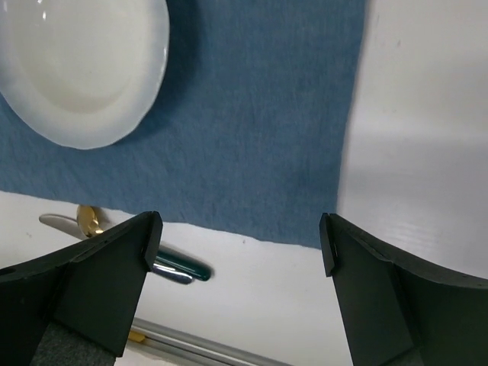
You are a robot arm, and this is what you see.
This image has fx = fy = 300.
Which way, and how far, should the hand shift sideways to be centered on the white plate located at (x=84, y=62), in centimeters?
15.8 cm left.
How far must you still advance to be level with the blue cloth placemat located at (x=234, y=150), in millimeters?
Approx. 111 mm.
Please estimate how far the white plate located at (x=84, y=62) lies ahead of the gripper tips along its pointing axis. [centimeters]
Approx. 19.1 cm.
